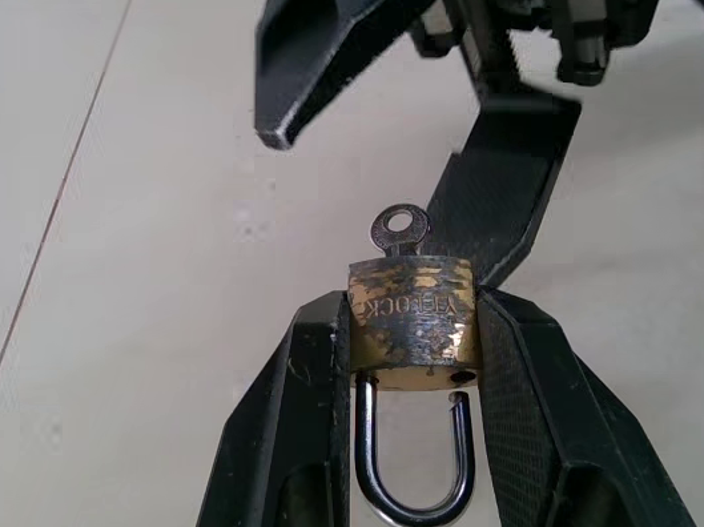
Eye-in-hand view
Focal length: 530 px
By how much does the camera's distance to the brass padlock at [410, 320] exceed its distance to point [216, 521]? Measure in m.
Around 0.036 meters deeper.
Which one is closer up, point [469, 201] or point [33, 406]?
Point [469, 201], I think.
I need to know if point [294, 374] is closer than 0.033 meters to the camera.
Nope.
